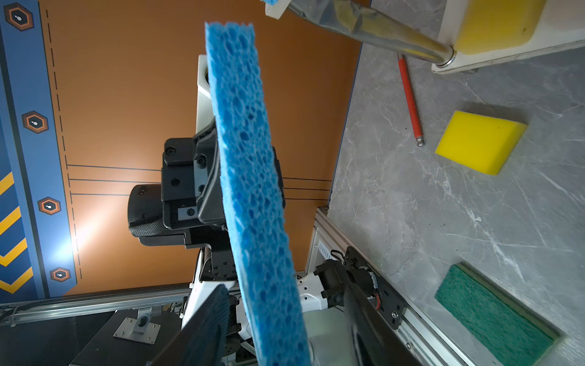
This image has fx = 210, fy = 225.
Reading the picture downward from its upper edge, which comes last, the dark green sponge at <512, 333> or the bright yellow sponge at <480, 139>?
Answer:
the dark green sponge
In an unmirrored copy of the camera image, which side of the blue sponge at <253, 199> would the bright yellow sponge at <480, 139> appear on: right or left?
Answer:
right
Is it untrue that the blue sponge at <253, 199> is not left of the dark green sponge at <512, 333>?
Answer:
yes
Is the dark green sponge at <512, 333> neither left of the centre nor in the exact middle of the photo?
Answer:
yes
Say the bright yellow sponge at <480, 139> is blown leftward. Does it drift toward the edge or the middle of the image?
Answer:
the middle
